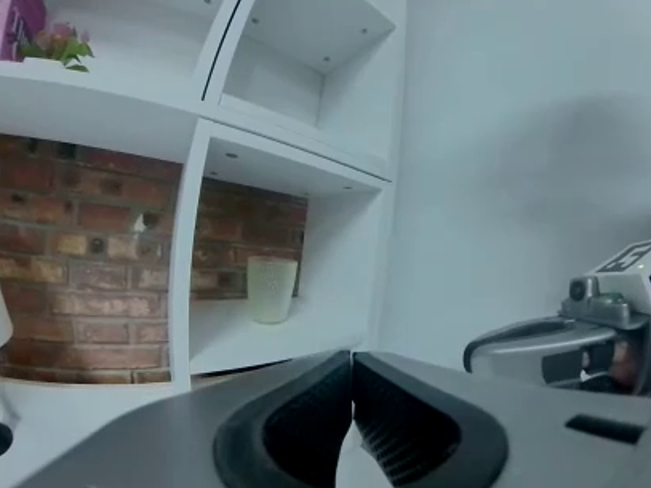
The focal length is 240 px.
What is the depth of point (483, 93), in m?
0.46
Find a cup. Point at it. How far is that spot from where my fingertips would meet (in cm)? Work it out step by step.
Where the fingertips would meet: pixel (361, 347), depth ~ 11.0 cm
Cup: pixel (271, 288), depth ~ 33.7 cm
Ahead = object depth - fingertip depth = 33.7 - 11.0 = 22.7 cm
Right of the fingertips ~ -11.5 cm
Down from the fingertips ~ 2.2 cm
Total distance = sqrt(ahead**2 + right**2 + down**2) = sqrt(22.7**2 + (-11.5)**2 + 2.2**2) = 25.5 cm
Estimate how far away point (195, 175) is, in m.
0.20
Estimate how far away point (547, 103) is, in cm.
36.0
